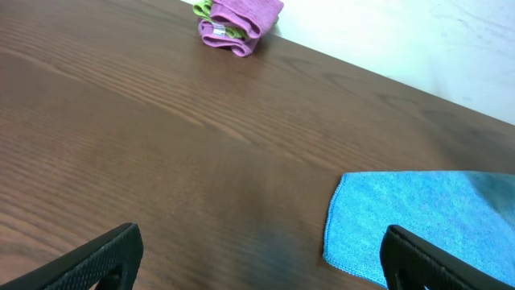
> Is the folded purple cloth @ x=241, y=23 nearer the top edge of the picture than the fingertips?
yes
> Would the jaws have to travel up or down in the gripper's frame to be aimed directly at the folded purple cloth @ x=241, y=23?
up
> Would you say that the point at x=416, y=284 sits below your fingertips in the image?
yes
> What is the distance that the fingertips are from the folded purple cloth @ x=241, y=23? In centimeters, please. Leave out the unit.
39.2
